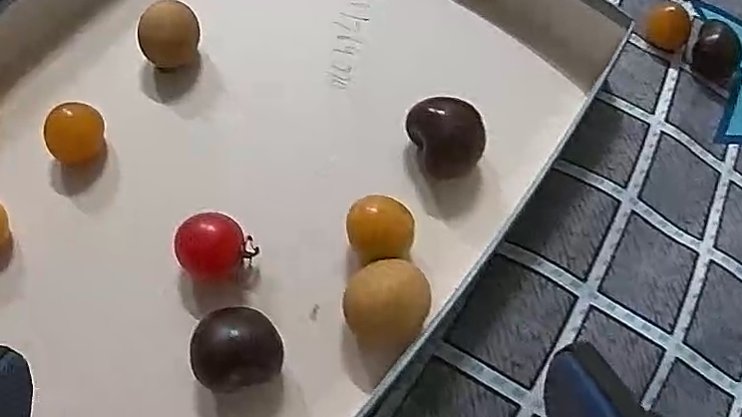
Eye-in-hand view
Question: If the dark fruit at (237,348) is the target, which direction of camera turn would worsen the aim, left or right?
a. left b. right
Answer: b

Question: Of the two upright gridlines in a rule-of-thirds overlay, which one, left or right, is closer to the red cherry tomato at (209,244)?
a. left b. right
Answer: a

